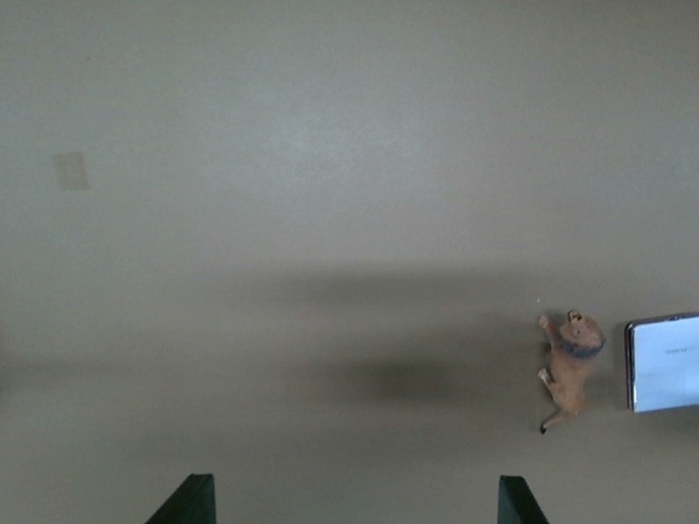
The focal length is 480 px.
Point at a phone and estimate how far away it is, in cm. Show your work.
Pixel: (671, 349)
Opposite edges: (669, 316), (673, 408)
Size in the image = √((673 − 669)² + (408 − 316)²) = 92 px
True size ≈ 8.8 cm
Depth = focal length × true size ÷ size in the image = 480 × 8.8 ÷ 92 = 45.9 cm
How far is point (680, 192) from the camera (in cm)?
41.5
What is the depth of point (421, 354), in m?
0.433
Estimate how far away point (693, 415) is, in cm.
46.1
